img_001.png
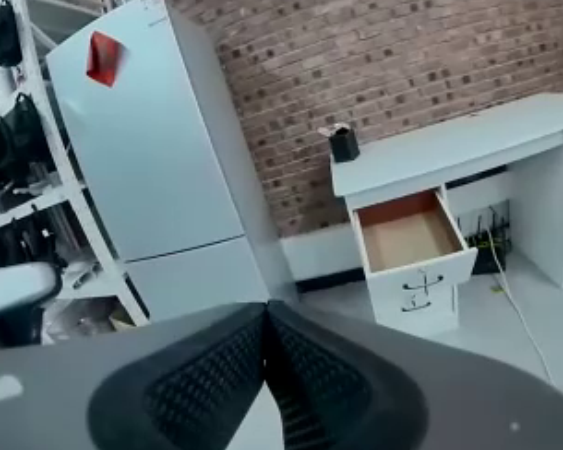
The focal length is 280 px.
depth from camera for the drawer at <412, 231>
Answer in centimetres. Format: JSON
{"estimate_cm": 94.4}

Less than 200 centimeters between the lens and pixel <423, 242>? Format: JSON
{"estimate": true}

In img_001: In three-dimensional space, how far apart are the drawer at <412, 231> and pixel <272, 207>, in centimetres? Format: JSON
{"estimate_cm": 78.6}

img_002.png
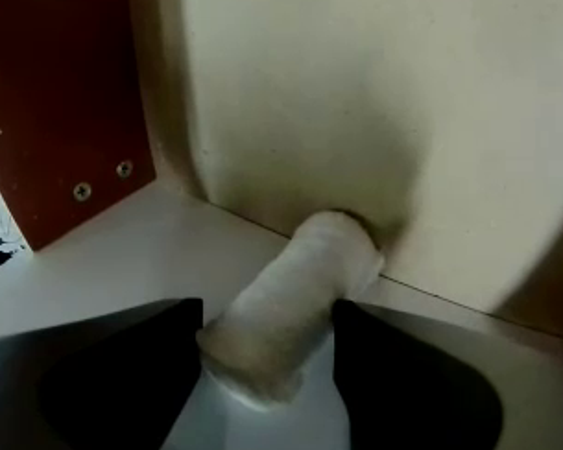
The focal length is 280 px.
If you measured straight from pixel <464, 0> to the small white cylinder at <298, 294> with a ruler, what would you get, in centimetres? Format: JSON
{"estimate_cm": 11.5}

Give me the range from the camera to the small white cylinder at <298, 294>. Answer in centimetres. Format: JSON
{"estimate_cm": 10.5}

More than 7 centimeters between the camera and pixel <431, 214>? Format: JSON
{"estimate": true}

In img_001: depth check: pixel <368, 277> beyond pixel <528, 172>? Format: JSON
{"estimate": false}

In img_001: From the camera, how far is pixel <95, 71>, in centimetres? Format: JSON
{"estimate_cm": 69.2}

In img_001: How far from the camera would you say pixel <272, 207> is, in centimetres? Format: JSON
{"estimate_cm": 153.0}

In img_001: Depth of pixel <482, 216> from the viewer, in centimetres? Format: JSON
{"estimate_cm": 132.0}

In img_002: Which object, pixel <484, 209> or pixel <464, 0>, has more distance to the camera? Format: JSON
{"estimate": "pixel <484, 209>"}

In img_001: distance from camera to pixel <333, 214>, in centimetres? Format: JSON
{"estimate_cm": 151.0}

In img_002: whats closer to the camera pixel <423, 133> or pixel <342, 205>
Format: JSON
{"estimate": "pixel <423, 133>"}

